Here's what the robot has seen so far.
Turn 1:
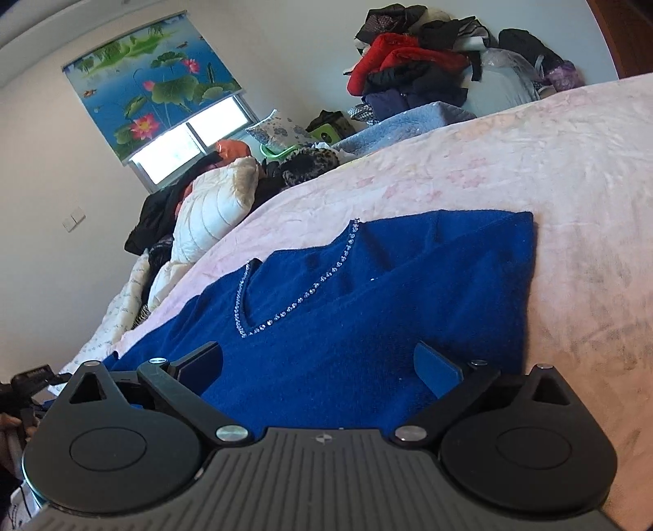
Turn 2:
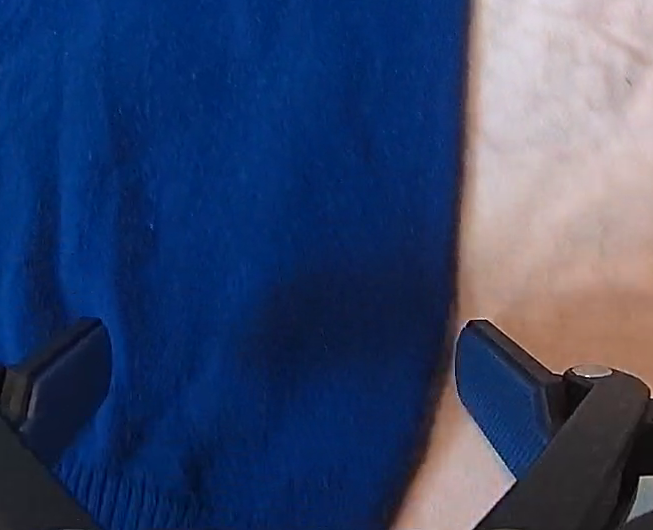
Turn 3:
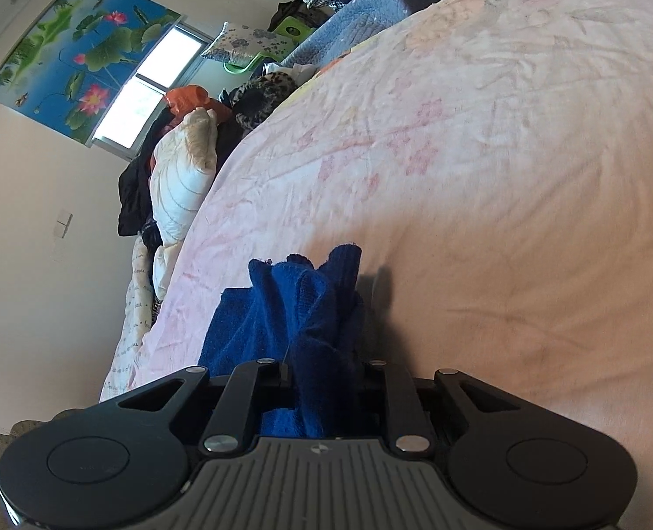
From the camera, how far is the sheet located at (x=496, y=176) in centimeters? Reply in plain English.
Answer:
I'd estimate 13.4 centimetres.
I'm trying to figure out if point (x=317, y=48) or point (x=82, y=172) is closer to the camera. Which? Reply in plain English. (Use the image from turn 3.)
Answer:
Point (x=317, y=48) is nearer the lens.
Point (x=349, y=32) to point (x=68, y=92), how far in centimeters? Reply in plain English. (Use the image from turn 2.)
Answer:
Estimated: 10.5 centimetres.
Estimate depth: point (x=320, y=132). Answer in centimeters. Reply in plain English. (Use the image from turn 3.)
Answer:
31.8 centimetres or so.
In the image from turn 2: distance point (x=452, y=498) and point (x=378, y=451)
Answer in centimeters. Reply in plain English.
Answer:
Close to 1.9 centimetres.
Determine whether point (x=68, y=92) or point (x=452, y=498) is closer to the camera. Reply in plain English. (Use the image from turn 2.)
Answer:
Going with point (x=452, y=498).
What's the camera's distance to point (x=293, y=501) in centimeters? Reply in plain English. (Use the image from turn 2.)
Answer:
Approximately 15.8 centimetres.
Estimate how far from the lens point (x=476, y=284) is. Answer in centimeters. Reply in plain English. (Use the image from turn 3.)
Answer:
Estimated at 12.4 centimetres.
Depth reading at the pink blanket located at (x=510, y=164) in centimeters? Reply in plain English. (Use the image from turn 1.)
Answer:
22.7 centimetres or so.
